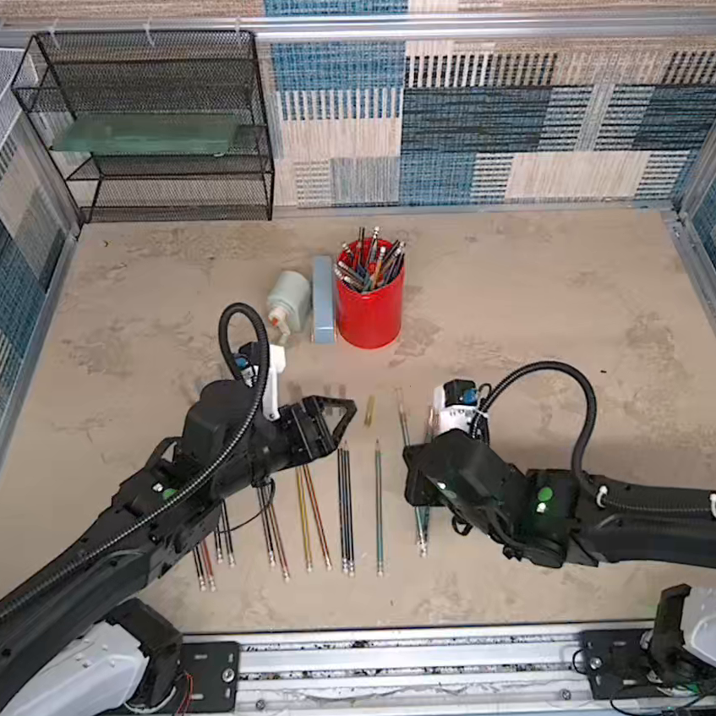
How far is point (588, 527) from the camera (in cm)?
56.1
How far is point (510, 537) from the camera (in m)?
0.616
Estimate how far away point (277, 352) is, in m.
0.758
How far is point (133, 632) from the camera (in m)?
0.646
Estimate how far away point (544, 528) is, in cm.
58.9
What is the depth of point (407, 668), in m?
0.769
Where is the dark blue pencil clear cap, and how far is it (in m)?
(342, 471), 0.906 m
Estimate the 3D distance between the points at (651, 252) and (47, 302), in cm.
110.4
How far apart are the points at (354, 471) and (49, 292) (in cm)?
67.6
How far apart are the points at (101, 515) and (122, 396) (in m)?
0.455
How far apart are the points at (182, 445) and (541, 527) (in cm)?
34.9
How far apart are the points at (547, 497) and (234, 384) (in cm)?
32.3
